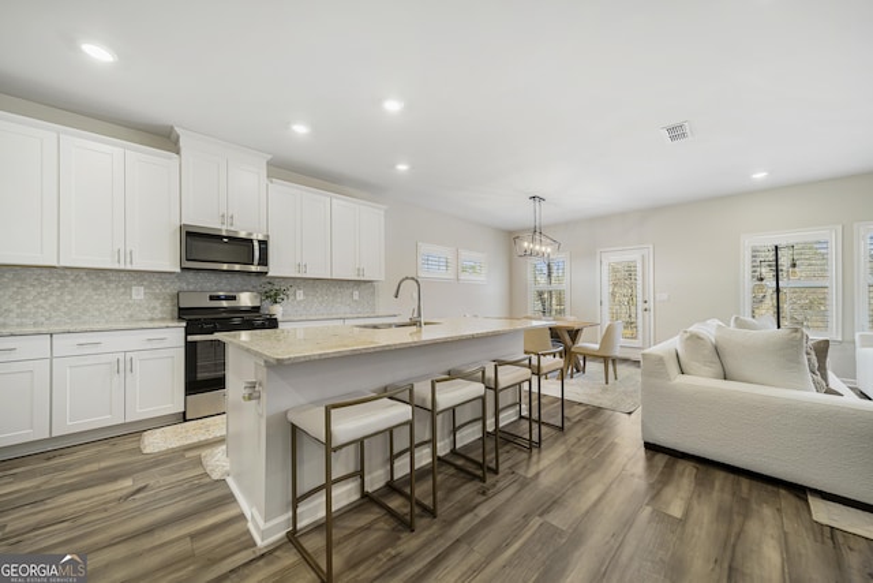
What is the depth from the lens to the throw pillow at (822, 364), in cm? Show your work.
Opposite edges: (826, 338), (826, 386)
Real span across the view ≈ 39.2 cm
Apparent span = 386 - 338 = 48 px
Focal length ≈ 330 px
Distance = focal length · real span / apparent span = 330 · 39.2 / 48 = 269.5 cm
